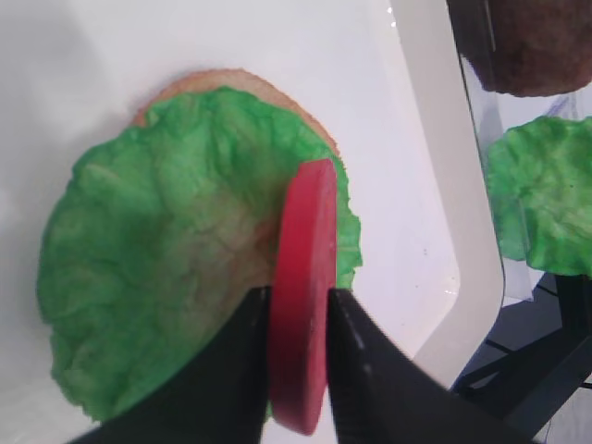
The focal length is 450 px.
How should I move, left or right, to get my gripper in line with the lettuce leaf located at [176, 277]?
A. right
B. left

B. left

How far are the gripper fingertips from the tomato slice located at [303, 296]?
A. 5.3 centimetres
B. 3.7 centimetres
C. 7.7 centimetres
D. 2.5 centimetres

D. 2.5 centimetres

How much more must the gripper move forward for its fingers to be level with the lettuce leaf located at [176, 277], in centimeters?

1.9 centimetres

